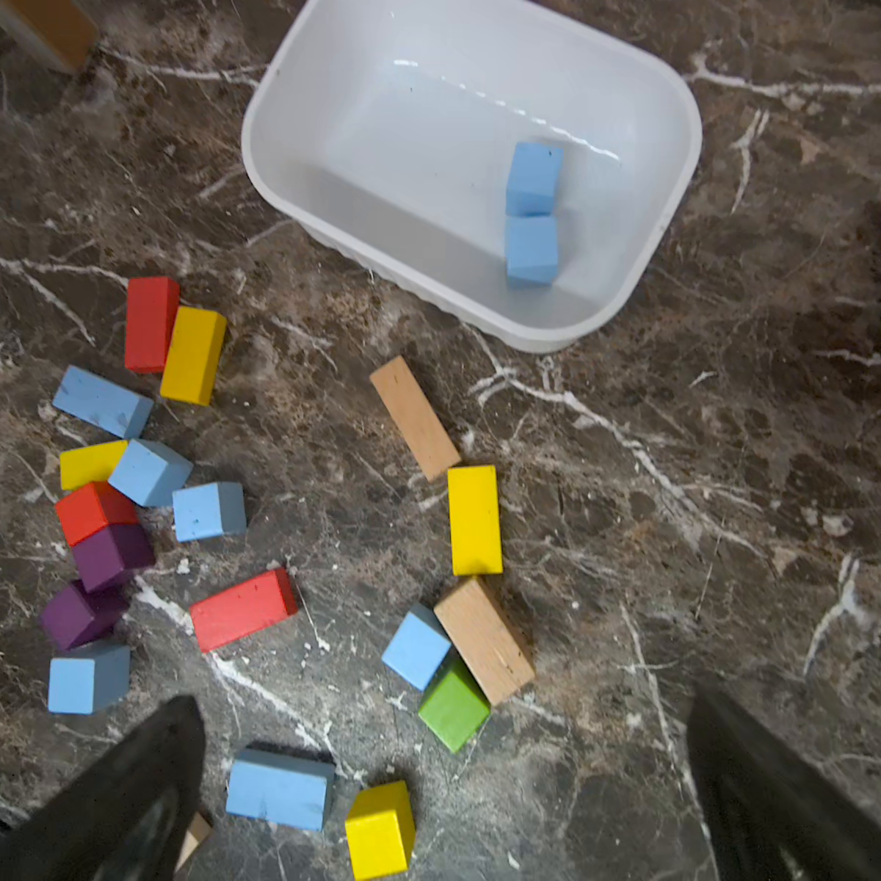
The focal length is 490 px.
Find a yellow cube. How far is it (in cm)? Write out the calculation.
Position in the image: (380, 827)
Opposite edges: (347, 837), (414, 825)
Size in the image = √((414 − 347)² + (837 − 825)²) = 68 px
Actual size ≈ 3.7 cm
Distance from the camera = focal length × actual size ÷ size in the image = 490 × 3.7 ÷ 68 = 26.7 cm
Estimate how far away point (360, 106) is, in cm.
35.3
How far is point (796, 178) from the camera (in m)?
0.319
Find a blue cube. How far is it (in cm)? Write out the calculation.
Position in the image: (419, 647)
Opposite edges: (401, 675), (436, 619)
Size in the image = √((436 − 401)² + (675 − 619)²) = 66 px
Actual size ≈ 3.5 cm
Distance from the camera = focal length × actual size ÷ size in the image = 490 × 3.5 ÷ 66 = 26.0 cm
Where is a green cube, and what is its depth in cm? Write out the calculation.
Position in the image: (454, 711)
Opposite edges: (431, 728), (475, 682)
Size in the image = √((475 − 431)² + (728 − 682)²) = 64 px
Actual size ≈ 3.4 cm
Distance from the camera = focal length × actual size ÷ size in the image = 490 × 3.4 ÷ 64 = 26.0 cm
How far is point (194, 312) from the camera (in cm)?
33.6
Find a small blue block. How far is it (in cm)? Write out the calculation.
Position in the image: (91, 399)
Opposite edges: (60, 385), (145, 422)
Size in the image = √((145 − 60)² + (422 − 385)²) = 93 px
Actual size ≈ 6.4 cm
Distance from the camera = focal length × actual size ÷ size in the image = 490 × 6.4 ÷ 93 = 33.7 cm
